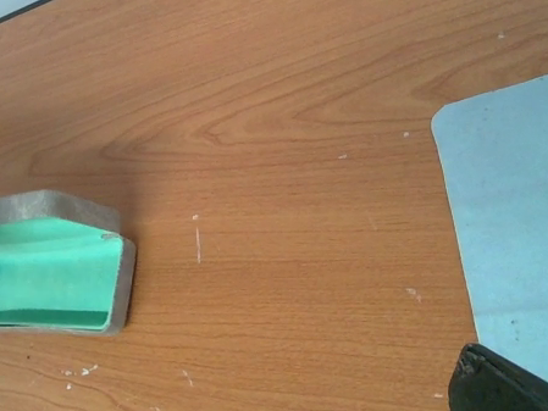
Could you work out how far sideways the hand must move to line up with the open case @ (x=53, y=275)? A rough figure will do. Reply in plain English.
126 millimeters to the left or so.
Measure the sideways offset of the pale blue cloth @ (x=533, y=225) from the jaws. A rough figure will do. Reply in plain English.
142 millimeters to the right, roughly.
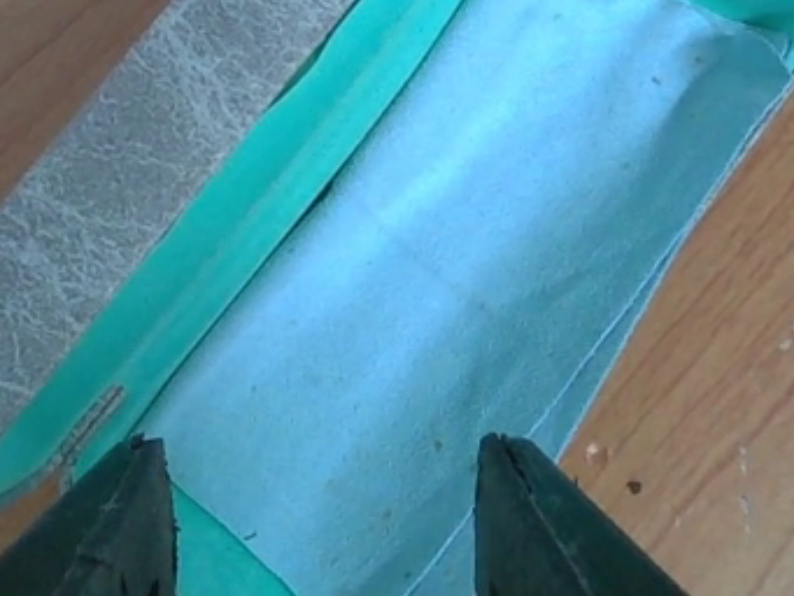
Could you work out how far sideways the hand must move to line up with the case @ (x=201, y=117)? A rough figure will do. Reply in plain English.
14 millimeters to the left or so.
